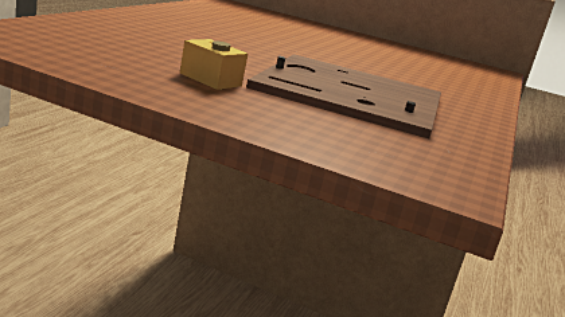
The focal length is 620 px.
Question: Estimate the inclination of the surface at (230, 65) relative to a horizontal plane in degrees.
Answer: 90

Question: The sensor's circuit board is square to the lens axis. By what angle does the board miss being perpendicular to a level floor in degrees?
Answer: 21

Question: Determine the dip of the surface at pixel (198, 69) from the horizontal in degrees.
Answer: 90

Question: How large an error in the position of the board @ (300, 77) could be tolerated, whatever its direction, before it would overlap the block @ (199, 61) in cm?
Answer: 0.6

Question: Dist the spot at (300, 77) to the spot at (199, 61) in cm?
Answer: 14.6

